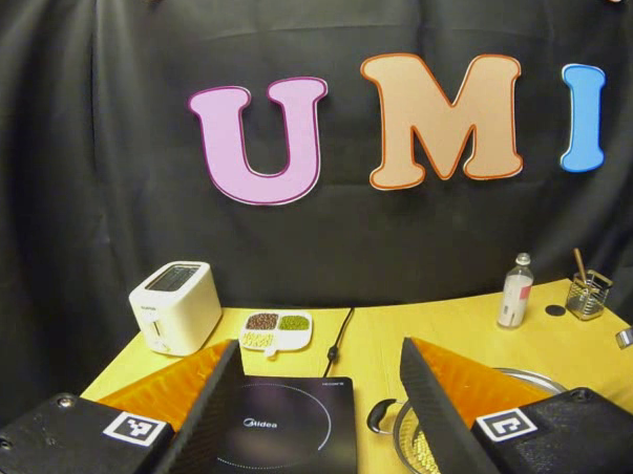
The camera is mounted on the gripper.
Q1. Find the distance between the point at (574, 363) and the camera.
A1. 18 in

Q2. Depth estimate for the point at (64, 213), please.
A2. 25 in

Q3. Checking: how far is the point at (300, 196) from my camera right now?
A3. 27 in

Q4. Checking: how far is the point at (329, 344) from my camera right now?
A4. 26 in

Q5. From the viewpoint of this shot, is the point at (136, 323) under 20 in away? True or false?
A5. False

